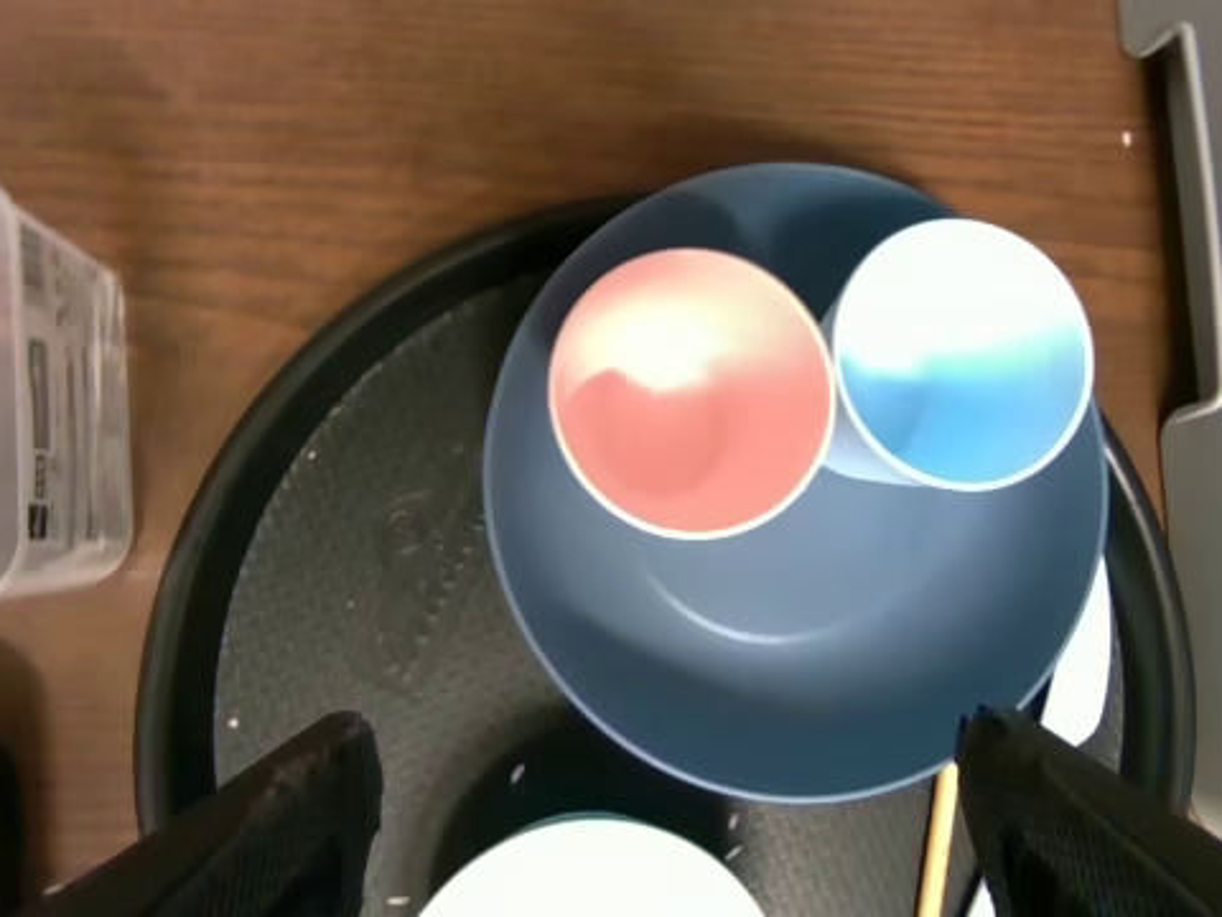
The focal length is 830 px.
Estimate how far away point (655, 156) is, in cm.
31.7
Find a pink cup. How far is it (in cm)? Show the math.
Position in the image: (693, 393)
Edges: (692, 250), (692, 538)
Apparent size = 538 - 250 = 288 px
True size: about 7.6 cm
Depth = focal length * true size / apparent size = 830 * 7.6 / 288 = 21.9 cm
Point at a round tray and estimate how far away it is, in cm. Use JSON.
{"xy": [329, 610], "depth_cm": 28.3}
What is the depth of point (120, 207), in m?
0.29
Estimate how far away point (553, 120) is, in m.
0.31
